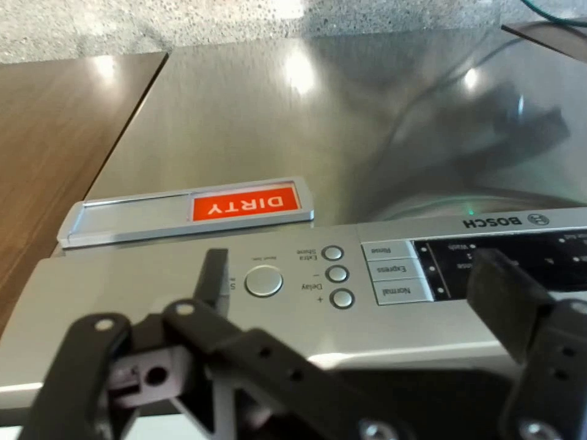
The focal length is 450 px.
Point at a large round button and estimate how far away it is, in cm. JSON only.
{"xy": [263, 282], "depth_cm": 25.0}
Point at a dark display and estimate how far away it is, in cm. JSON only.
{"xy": [572, 260], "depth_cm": 24.7}
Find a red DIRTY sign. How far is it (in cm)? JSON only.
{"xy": [245, 203], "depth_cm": 32.5}
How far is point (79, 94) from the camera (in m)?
0.614
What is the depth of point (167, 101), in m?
0.541
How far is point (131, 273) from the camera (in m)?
0.269
